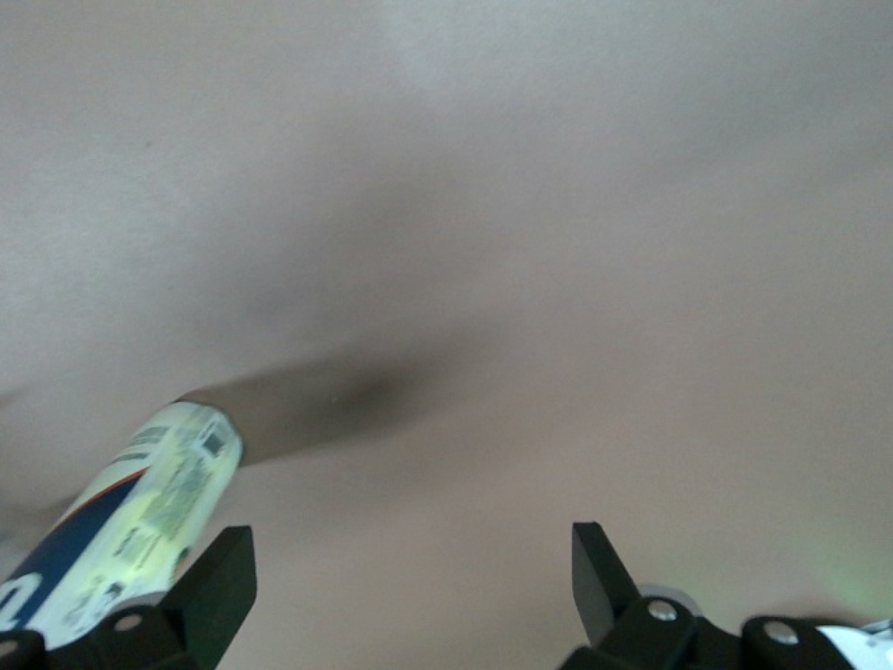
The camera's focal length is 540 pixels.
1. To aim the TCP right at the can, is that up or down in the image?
Down
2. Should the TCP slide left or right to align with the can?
Left
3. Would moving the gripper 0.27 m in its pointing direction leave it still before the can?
No
